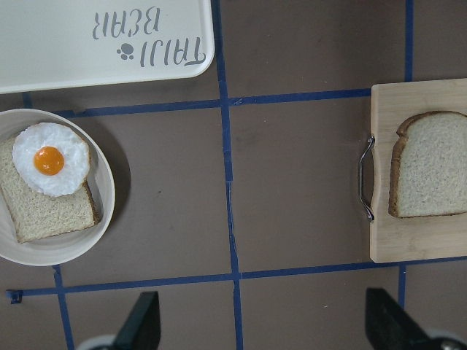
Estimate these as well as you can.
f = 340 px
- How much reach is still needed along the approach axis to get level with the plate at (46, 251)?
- 10.8 inches ahead.
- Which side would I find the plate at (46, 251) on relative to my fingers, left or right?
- Left, judging by the image.
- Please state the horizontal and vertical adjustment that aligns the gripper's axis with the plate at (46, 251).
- Move 10.2 inches left and 2.9 inches down.
